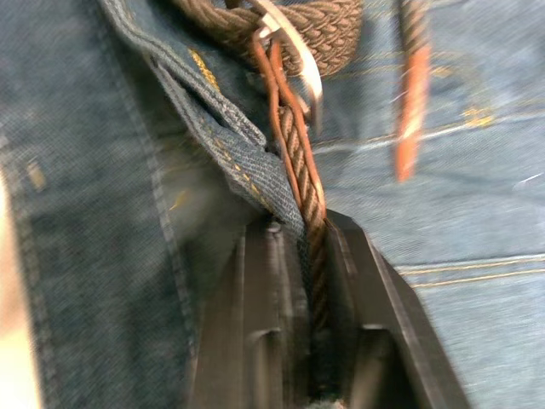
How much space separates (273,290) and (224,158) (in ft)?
0.120

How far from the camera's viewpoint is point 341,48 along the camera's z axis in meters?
0.109

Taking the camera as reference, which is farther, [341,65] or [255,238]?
[341,65]

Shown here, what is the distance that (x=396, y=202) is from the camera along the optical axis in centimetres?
11.3

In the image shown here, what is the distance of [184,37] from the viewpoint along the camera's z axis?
9.7 centimetres

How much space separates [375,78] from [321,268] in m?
0.080

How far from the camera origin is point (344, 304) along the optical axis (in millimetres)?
63

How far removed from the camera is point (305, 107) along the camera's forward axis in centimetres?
9.7

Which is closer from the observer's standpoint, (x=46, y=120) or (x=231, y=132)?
(x=231, y=132)

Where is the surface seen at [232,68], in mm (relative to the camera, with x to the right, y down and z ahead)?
(-12, -39, 99)

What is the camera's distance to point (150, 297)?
10.0cm

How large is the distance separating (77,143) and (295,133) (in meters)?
0.075

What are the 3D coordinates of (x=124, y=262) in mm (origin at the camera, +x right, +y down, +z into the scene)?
(-45, 19, 102)

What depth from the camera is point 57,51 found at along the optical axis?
0.389 feet

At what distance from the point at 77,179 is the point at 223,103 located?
0.189ft

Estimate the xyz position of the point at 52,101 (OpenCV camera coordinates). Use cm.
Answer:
(-7.6, -3.4, 11.4)

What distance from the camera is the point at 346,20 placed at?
103 mm

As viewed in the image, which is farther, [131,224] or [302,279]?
[131,224]

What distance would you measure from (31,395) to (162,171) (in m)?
0.073

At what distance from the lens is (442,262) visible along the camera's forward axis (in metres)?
0.109

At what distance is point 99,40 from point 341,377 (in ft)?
0.427
